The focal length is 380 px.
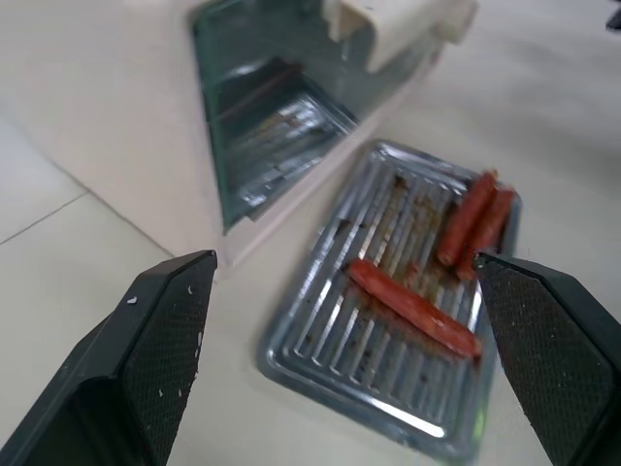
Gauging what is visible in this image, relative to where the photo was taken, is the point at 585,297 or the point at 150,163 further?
the point at 150,163

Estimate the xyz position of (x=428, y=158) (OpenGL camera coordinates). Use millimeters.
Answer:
(103, 67, -333)

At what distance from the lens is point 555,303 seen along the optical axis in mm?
70

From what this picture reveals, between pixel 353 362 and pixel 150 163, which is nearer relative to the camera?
pixel 150 163

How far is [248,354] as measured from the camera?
9.03 inches

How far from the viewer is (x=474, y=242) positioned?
27.6 cm

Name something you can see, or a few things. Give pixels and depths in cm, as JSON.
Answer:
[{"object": "tray", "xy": [388, 388], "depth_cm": 22.6}]

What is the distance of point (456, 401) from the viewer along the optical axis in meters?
0.23

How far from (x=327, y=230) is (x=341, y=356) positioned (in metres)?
0.09

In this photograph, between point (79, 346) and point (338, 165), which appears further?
point (338, 165)

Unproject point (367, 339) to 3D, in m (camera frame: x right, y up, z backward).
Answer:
(0.036, -0.067, -0.243)

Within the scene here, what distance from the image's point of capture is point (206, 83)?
133 mm

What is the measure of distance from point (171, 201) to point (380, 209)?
0.16 metres

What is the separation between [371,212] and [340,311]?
0.09 m

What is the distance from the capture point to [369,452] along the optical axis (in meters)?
0.21

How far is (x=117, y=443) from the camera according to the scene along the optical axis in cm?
6.0

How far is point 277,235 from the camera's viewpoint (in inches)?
10.97
